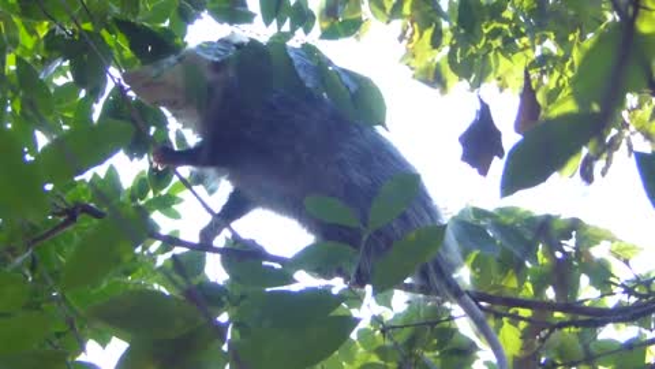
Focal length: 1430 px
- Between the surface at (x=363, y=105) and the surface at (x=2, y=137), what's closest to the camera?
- the surface at (x=2, y=137)
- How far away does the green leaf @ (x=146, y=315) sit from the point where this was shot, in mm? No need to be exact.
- 1103 millimeters
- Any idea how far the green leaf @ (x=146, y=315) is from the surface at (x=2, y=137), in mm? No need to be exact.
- 175 millimeters
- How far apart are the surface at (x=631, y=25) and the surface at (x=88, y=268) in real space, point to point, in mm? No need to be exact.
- 439 millimeters
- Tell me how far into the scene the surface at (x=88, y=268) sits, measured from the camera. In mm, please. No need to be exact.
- 1083 millimeters
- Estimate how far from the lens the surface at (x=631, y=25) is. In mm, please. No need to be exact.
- 970 millimeters
